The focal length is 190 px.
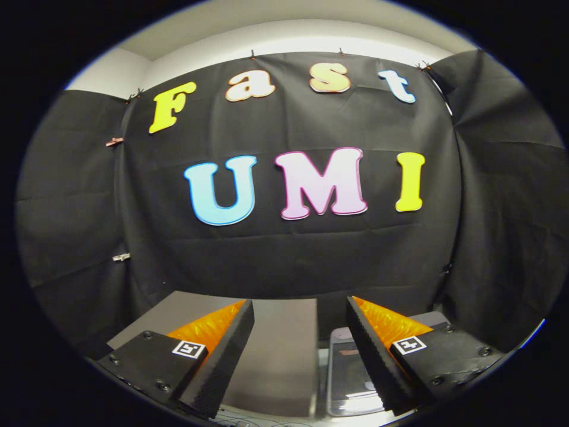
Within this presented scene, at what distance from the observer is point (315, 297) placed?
85.2 centimetres

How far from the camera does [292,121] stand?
29.47 inches

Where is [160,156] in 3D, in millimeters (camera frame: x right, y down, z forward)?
(-606, -320, 771)

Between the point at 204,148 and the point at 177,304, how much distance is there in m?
0.705

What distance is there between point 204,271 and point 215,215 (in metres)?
0.323

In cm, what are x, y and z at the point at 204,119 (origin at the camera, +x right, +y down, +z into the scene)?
(-37.7, -50.0, 74.9)

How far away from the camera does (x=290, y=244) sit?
2.694 feet

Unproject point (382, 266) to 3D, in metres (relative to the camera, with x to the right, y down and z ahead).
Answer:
(0.469, 0.291, 0.818)

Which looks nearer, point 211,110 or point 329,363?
point 329,363

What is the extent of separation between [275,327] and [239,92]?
101.5cm

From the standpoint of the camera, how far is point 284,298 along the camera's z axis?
0.856m

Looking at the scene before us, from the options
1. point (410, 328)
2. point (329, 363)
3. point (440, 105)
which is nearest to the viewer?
point (410, 328)

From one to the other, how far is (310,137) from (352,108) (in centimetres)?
27.8

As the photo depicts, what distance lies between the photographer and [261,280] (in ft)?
2.772

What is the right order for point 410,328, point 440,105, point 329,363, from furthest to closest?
point 440,105 → point 329,363 → point 410,328

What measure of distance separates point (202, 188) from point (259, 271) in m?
0.489

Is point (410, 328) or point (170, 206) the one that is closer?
point (410, 328)

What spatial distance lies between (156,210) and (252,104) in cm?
72.3

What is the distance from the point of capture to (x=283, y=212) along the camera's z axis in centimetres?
80.6

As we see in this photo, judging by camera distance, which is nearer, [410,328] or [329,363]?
[410,328]

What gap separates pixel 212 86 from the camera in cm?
72.3

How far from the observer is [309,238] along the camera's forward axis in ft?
2.673

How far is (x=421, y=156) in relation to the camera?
739 mm
